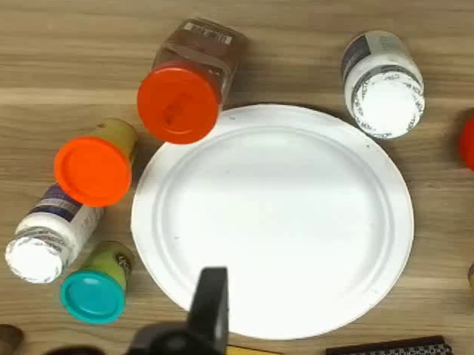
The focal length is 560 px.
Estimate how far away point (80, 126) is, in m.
0.421
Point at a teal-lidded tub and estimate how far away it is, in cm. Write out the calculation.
Position in the image: (97, 287)
Endpoints: (88, 323), (101, 242)
Span in the image = sqrt((101 - 88)^2 + (323 - 242)^2) = 82 px
Physical span ≈ 6.6 cm
Depth = focal length * physical span / span in the image = 560 * 6.6 / 82 = 45.1 cm
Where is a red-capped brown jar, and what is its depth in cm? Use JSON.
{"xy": [196, 79], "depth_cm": 28.8}
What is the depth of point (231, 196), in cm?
44.2
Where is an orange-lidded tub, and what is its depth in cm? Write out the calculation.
Position in the image: (95, 165)
Endpoints: (88, 205), (99, 124)
Span in the image = sqrt((99 - 88)^2 + (205 - 124)^2) = 82 px
Physical span ≈ 5.8 cm
Depth = focal length * physical span / span in the image = 560 * 5.8 / 82 = 39.6 cm
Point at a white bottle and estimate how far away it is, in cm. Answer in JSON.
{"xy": [56, 234], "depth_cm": 38.6}
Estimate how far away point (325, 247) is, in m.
0.461
